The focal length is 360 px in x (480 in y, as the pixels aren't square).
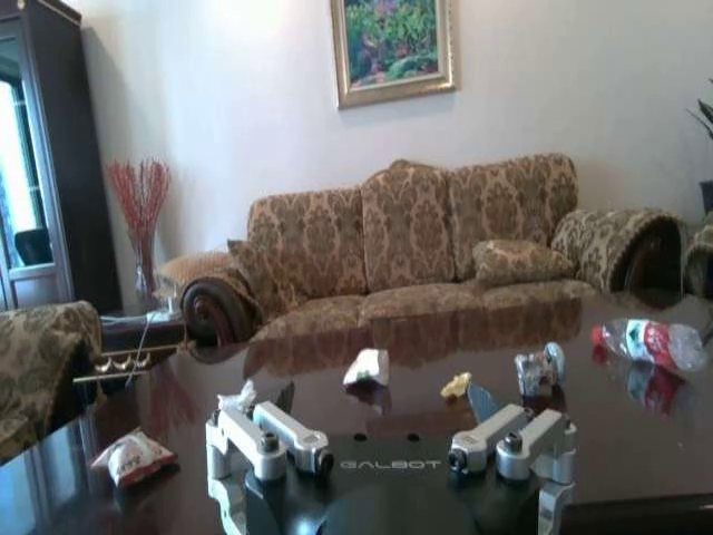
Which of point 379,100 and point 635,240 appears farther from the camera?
point 379,100

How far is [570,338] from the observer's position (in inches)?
35.76

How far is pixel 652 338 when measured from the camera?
704 millimetres

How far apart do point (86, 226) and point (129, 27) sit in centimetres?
112.2

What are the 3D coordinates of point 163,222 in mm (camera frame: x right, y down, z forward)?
(-1475, -285, 2705)

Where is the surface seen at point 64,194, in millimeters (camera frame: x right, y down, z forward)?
(-1900, -377, 2310)

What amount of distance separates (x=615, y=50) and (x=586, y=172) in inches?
23.59

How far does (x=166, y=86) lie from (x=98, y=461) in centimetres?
255.9

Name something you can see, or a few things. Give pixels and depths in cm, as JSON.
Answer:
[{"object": "bottle", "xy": [653, 342], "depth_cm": 70.3}]

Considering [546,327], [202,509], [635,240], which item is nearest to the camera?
[202,509]

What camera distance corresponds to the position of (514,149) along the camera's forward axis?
2451 mm

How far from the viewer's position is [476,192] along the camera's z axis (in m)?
2.196

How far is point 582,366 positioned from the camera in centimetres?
76.3

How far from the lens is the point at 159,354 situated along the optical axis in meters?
1.884

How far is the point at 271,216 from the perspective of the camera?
7.630ft

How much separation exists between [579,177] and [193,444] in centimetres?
259.3

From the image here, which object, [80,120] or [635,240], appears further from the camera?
[80,120]

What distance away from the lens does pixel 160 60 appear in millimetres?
2604
